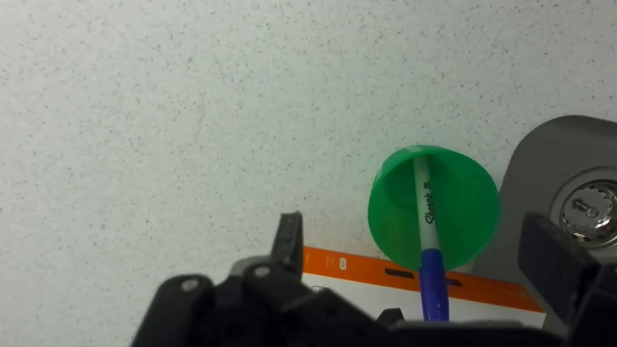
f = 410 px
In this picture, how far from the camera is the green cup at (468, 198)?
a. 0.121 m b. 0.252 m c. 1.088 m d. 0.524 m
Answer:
b. 0.252 m
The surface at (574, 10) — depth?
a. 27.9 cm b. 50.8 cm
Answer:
a. 27.9 cm
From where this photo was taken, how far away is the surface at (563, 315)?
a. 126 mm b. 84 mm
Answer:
a. 126 mm
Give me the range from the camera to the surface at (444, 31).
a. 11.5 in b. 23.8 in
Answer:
a. 11.5 in
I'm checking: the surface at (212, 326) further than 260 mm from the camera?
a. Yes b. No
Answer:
b. No
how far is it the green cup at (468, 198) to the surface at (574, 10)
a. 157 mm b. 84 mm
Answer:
a. 157 mm
